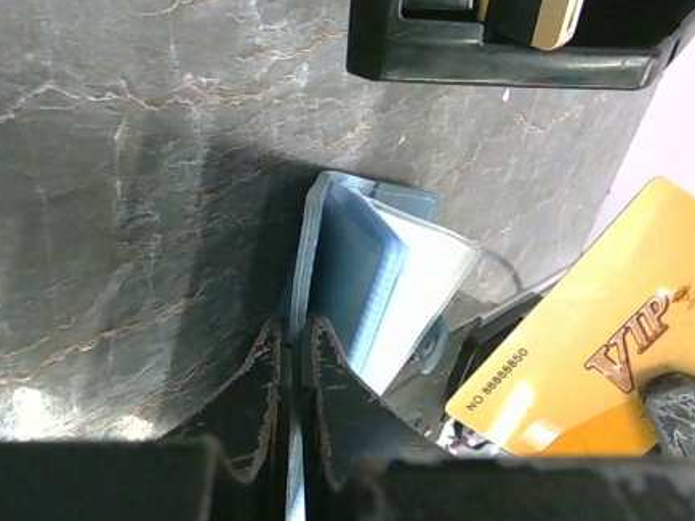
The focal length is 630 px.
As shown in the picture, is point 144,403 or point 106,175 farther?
point 144,403

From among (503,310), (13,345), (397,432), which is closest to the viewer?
(397,432)

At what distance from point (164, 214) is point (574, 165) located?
16.89 inches

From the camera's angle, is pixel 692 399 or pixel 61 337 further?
pixel 692 399

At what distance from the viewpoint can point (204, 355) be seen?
188 mm

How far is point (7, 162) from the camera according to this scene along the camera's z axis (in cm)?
10.8

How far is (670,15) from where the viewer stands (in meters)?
0.157

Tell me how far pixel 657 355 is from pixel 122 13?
0.153 m

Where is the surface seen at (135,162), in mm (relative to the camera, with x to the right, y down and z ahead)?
(-46, -21, 133)

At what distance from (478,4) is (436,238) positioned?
0.104 meters

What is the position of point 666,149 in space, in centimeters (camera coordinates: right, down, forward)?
(35.2, -12.2, 71.3)

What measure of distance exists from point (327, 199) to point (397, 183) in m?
0.083

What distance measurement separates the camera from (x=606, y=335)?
0.169m

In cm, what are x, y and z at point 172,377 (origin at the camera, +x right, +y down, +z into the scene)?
(-5.1, 3.4, 17.9)

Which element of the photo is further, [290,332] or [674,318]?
[674,318]

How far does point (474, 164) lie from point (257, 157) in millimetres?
170

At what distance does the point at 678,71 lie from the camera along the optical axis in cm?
69.6

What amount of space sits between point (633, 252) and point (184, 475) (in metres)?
0.149

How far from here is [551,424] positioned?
183 millimetres

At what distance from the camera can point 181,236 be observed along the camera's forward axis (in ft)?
0.515

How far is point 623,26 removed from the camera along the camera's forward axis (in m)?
0.152

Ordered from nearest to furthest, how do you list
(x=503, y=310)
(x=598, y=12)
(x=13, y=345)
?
(x=13, y=345)
(x=598, y=12)
(x=503, y=310)

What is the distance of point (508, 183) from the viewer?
0.377 meters
